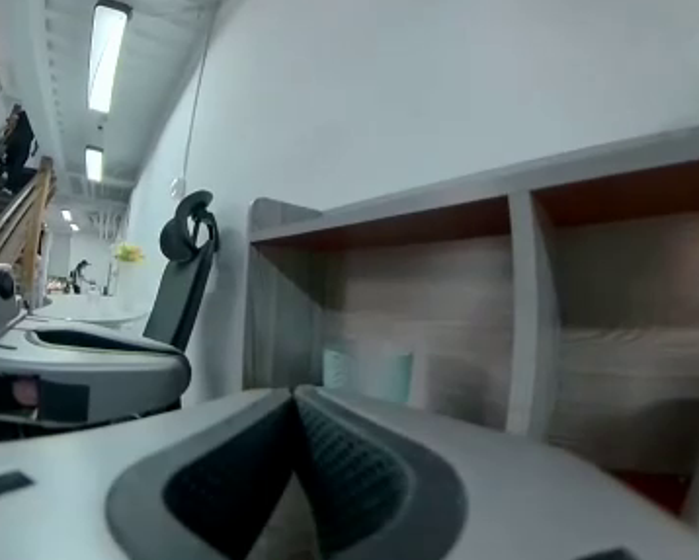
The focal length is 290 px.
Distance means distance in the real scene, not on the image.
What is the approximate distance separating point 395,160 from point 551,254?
24.1 centimetres

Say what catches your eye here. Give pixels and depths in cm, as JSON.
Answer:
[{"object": "cup", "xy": [366, 371], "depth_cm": 23.1}]

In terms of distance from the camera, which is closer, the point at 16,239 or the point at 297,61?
the point at 297,61

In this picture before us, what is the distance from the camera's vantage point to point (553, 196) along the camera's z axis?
15.4 cm

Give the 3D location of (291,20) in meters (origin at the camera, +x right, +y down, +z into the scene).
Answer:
(-0.122, -0.669, 0.584)

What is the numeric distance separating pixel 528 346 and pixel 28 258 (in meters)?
4.053

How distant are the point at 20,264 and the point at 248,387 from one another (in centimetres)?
380.4

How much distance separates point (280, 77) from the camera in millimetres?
600

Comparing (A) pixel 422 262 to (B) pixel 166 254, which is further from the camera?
(B) pixel 166 254

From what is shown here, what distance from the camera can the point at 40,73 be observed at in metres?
1.121

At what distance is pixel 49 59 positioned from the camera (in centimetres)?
115.9

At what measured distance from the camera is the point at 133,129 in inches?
91.81

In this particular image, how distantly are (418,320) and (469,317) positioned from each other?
60mm

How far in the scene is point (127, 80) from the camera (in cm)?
165.5

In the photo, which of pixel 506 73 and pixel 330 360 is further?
pixel 506 73

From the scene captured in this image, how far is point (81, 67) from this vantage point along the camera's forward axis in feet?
4.456

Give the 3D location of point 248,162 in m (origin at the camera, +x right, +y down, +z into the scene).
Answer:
(-0.248, -0.295, 0.675)

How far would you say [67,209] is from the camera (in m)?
3.209
